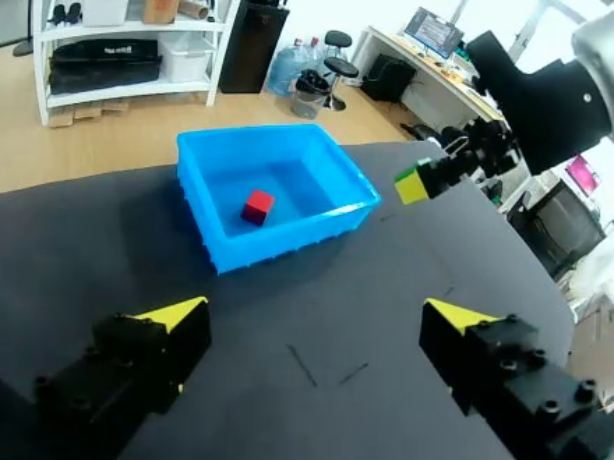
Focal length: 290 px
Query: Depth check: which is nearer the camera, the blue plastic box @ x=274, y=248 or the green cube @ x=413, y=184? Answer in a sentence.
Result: The green cube is closest.
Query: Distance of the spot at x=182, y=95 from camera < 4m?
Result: Yes
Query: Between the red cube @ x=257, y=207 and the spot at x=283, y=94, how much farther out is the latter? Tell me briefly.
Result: Roughly 1.729m.
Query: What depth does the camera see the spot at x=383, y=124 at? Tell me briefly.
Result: 2.452m or so.
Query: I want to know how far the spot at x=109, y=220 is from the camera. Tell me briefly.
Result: Depth: 0.293m.
